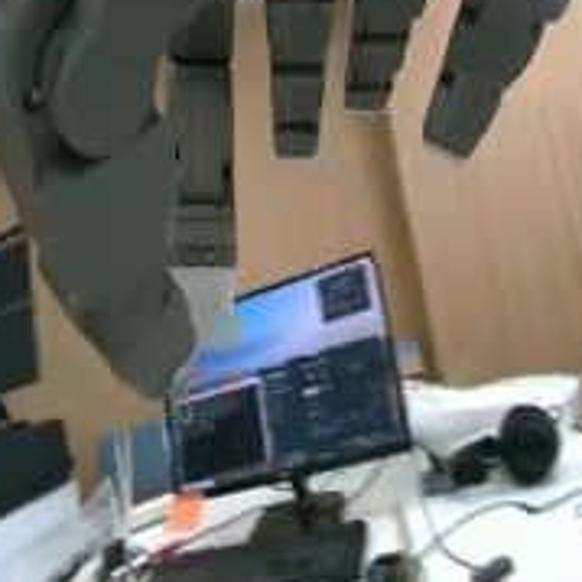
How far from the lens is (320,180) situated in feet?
8.862

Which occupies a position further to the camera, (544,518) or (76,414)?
(76,414)

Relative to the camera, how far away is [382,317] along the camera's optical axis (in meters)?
0.953

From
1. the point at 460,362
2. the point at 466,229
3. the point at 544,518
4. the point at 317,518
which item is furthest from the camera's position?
the point at 466,229

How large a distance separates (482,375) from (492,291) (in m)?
0.338

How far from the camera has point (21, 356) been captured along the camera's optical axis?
110.2cm

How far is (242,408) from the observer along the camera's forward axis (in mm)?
1013

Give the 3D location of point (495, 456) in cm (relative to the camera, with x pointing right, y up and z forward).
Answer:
(41.8, -25.5, 93.8)

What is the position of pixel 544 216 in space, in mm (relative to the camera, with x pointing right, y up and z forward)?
(1359, 304, 2425)

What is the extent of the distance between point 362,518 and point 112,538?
23.67 inches

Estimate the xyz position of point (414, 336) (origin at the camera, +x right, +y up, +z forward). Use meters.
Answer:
(0.708, -0.195, 2.609)

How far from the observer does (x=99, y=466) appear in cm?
276.6

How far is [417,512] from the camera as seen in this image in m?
0.871

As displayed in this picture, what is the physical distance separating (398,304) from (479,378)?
1.728 feet

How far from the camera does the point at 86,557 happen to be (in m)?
1.242

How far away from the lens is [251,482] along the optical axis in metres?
0.986

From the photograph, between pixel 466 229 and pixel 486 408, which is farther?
pixel 466 229

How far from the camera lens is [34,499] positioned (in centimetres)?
113.5

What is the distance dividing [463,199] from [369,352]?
174.2 centimetres

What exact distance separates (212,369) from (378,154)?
6.297 feet

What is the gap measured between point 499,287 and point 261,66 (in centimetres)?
170.6

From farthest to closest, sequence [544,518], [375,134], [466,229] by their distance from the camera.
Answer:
[375,134], [466,229], [544,518]

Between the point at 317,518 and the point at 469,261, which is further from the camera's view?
the point at 469,261
